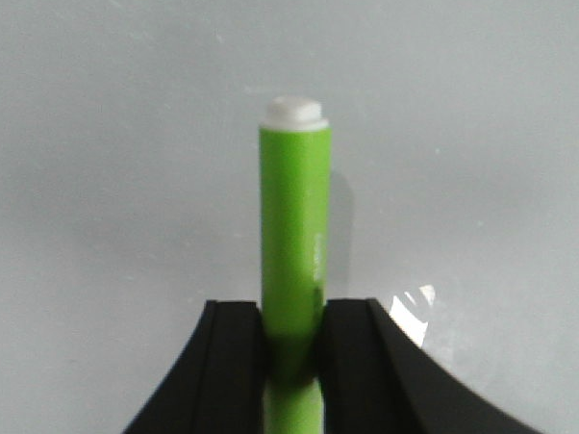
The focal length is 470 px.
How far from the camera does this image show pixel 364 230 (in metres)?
0.15

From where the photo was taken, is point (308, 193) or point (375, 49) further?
point (375, 49)

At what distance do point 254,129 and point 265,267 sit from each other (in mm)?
52

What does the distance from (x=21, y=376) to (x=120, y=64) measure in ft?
0.35

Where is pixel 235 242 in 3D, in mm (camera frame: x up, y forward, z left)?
(-8, 148, 17)

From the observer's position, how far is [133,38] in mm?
135

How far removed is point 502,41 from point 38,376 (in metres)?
0.18

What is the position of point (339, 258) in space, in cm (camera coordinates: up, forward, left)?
(-1.3, 14.8, -1.5)

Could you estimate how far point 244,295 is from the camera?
151 millimetres

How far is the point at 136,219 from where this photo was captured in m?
0.15

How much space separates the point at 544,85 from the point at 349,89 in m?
0.05

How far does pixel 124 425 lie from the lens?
16.2 cm

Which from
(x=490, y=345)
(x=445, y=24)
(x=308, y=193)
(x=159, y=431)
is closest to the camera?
(x=159, y=431)

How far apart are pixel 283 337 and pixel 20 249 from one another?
0.10 metres

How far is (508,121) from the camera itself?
13.7cm

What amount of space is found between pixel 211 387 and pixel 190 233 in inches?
2.79

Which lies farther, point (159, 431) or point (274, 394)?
point (274, 394)

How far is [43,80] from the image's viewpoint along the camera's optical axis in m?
0.14

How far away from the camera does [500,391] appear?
15.5 cm

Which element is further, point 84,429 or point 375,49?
point 84,429

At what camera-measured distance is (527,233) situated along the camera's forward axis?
0.472 feet

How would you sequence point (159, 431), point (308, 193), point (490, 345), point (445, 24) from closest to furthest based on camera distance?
1. point (159, 431)
2. point (308, 193)
3. point (445, 24)
4. point (490, 345)

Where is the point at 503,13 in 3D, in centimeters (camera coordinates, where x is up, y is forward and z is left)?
(5.5, 13.0, -5.8)
